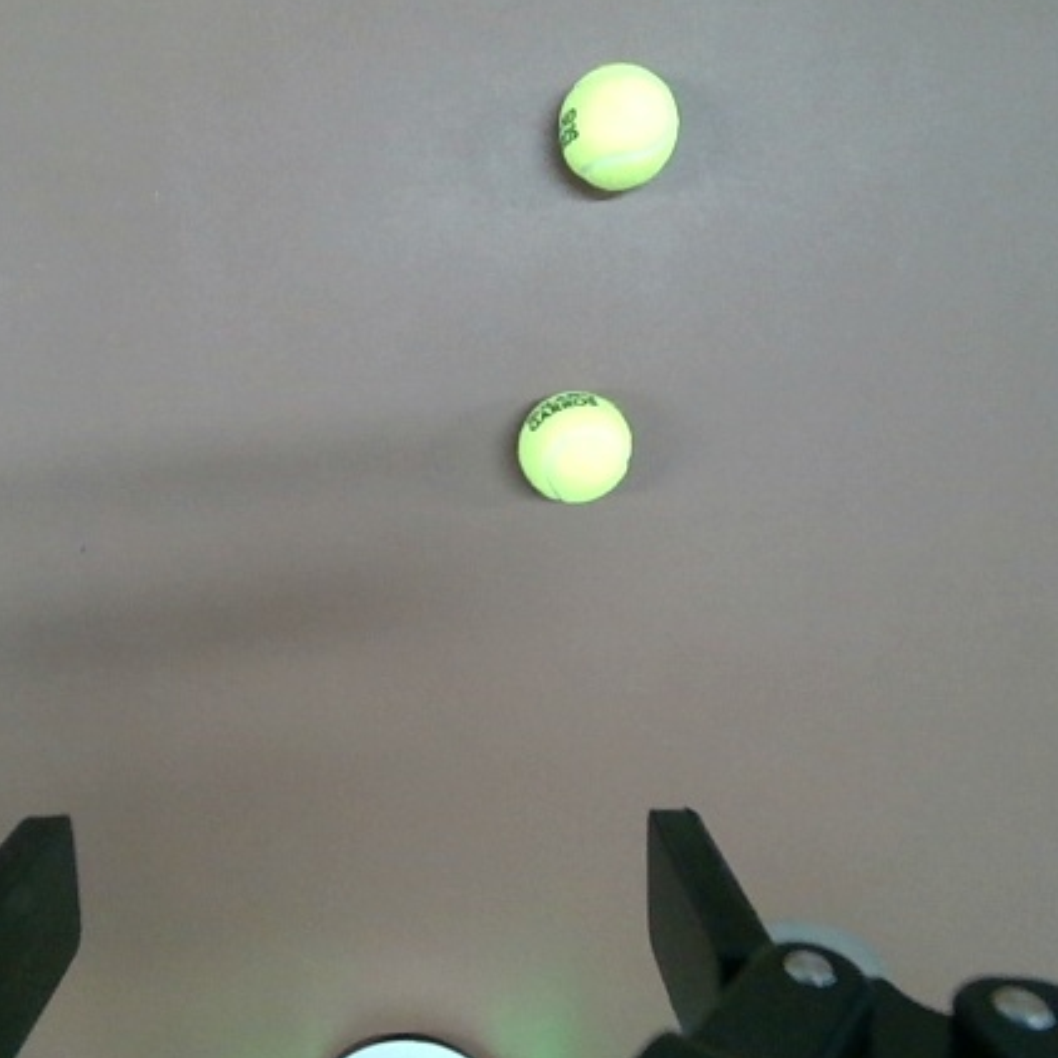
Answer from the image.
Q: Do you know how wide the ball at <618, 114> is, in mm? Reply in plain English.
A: Roughly 66 millimeters.
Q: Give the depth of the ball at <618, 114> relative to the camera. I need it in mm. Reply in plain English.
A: It's about 534 millimeters away.
